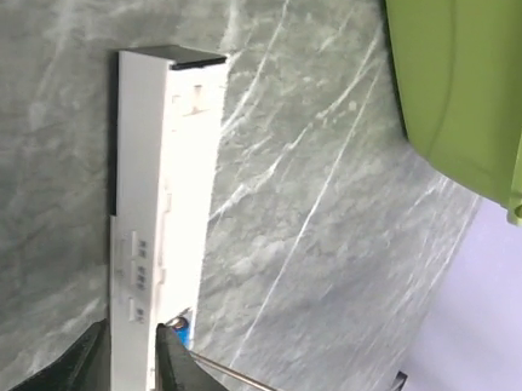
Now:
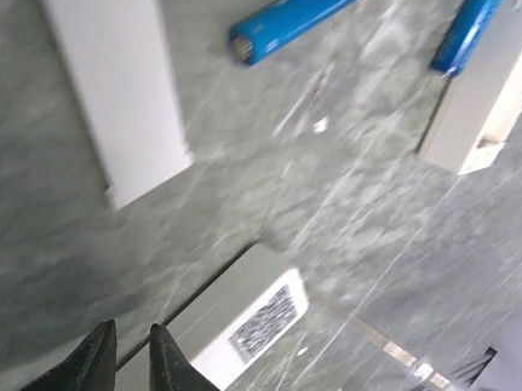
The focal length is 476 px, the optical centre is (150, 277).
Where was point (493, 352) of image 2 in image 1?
[404, 376]
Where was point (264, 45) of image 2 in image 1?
out of view
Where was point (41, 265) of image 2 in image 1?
out of view
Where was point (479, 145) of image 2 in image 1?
hidden
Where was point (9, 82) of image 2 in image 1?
out of view
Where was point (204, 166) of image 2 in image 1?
out of view
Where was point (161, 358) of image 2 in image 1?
on the gripper
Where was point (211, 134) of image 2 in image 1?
out of view
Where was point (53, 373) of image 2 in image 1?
on the gripper
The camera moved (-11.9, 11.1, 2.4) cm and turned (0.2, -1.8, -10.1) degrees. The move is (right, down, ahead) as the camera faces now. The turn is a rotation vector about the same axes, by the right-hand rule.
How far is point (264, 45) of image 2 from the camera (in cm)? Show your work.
In image 1: out of view, so can't triangulate
Depth by eye ≈ 11.8 cm
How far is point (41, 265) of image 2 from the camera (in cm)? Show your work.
In image 1: out of view, so can't triangulate
Depth by eye ≈ 13.0 cm
